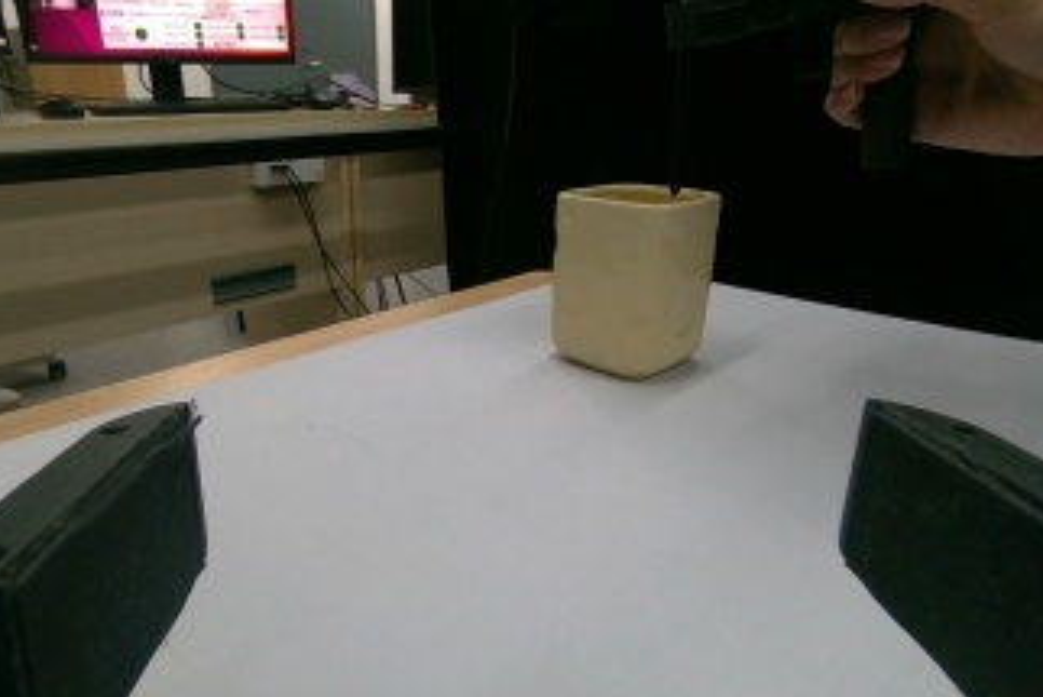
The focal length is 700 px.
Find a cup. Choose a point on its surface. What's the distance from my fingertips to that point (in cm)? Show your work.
Where the fingertips would meet: pixel (508, 429), depth ≈ 11.2 cm
Cup: pixel (636, 231), depth ≈ 40.2 cm
Ahead = object depth - fingertip depth = 40.2 - 11.2 = 29.0 cm
Right of the fingertips ≈ 10.1 cm
Down from the fingertips ≈ -9.6 cm
Straight-line distance = sqrt(ahead^2 + right^2 + down^2) = sqrt(29.0^2 + 10.1^2 + (-9.6)^2) = 32.2 cm
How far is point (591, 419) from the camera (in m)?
0.395
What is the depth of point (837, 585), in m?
0.259
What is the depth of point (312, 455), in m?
0.357
